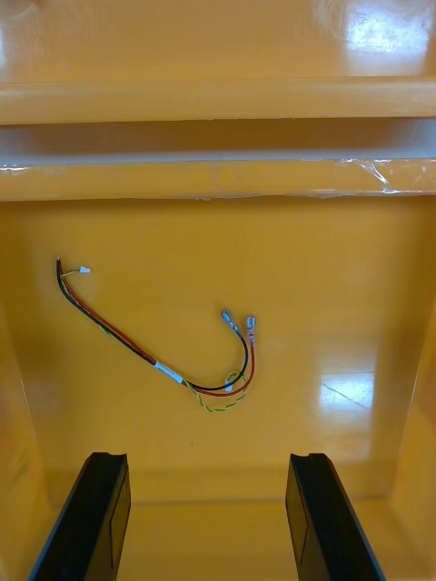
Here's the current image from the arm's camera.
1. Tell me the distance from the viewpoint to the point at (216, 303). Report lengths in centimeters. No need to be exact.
25 centimeters
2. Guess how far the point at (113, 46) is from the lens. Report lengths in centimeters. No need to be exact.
19 centimeters
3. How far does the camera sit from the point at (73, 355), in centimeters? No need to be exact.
27 centimeters
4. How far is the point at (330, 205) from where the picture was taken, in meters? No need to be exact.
0.23 meters
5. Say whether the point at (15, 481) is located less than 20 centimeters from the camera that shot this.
No
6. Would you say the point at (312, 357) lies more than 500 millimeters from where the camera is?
No
